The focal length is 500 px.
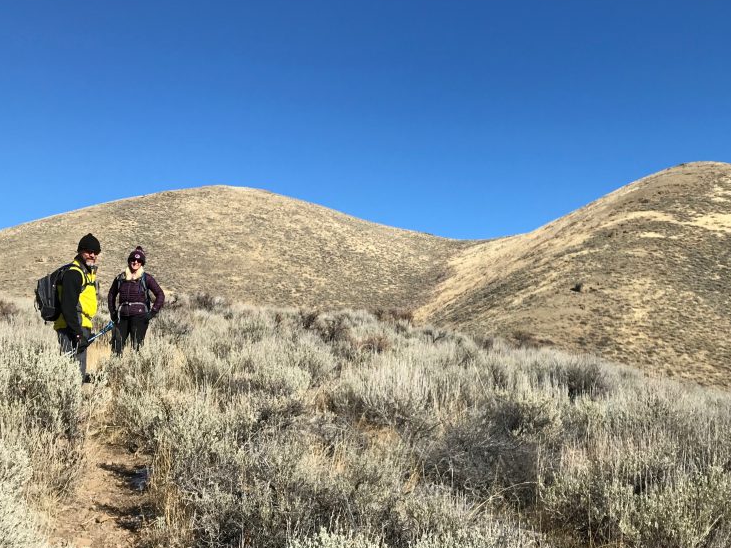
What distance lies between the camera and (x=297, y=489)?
9.95ft

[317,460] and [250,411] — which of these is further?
[250,411]

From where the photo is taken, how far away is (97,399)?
4483mm

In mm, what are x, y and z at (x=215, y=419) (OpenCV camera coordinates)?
(-1122, 1108, 3886)

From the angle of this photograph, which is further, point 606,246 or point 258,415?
point 606,246

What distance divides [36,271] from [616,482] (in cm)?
4261

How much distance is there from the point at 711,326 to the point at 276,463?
22.6 metres

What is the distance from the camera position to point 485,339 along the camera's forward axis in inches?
603

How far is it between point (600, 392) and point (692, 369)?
12.5 metres

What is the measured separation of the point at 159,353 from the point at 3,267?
129 ft

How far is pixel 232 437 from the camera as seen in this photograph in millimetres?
3769

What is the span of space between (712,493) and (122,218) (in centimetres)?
5429

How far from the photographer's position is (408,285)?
43.5 m

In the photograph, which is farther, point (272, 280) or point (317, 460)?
point (272, 280)

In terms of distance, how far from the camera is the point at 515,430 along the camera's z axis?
15.9 ft

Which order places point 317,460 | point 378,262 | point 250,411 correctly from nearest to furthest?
point 317,460
point 250,411
point 378,262

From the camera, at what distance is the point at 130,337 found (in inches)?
297

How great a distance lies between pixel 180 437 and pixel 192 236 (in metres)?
46.7

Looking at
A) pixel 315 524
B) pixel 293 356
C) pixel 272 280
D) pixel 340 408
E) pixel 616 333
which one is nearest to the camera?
pixel 315 524

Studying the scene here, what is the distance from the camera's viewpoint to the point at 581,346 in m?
18.8

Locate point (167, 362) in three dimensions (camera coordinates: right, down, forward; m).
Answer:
(-2.47, 1.13, 6.55)

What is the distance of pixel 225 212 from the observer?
179 ft

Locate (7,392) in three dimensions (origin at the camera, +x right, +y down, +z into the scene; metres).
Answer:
(-2.74, 0.92, 4.11)
